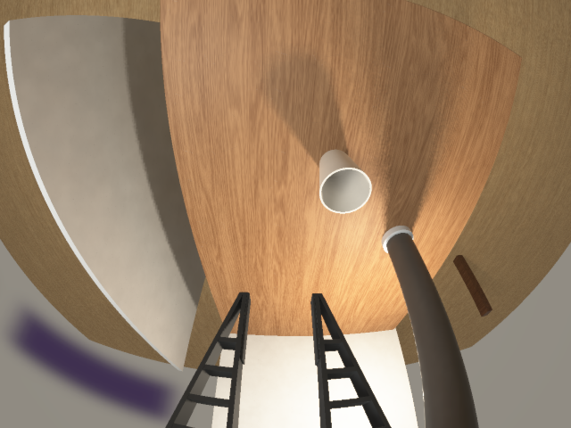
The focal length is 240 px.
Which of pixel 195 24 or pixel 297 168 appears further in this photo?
pixel 297 168

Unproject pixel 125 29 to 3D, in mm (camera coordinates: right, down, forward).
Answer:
(-398, -458, 372)

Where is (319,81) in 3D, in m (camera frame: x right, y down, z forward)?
(0.061, -0.234, 0.375)

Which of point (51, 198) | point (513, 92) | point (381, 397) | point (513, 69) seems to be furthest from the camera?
point (381, 397)

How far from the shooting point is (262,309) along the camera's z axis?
817 mm

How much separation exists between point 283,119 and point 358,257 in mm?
427

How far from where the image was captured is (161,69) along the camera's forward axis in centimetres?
60.1

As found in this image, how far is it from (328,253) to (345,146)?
0.993 ft

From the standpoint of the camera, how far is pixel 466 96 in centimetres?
36.3

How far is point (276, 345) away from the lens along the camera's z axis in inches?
36.38

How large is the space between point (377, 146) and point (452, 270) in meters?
2.111

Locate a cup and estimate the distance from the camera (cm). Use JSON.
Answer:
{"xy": [343, 184], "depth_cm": 46.5}

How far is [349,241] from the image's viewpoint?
60.7cm

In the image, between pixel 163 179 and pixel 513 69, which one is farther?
pixel 163 179

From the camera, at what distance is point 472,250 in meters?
1.697

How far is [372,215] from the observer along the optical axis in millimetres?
555

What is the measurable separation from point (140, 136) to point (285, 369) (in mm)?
985

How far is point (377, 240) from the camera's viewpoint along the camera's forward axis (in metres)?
0.606
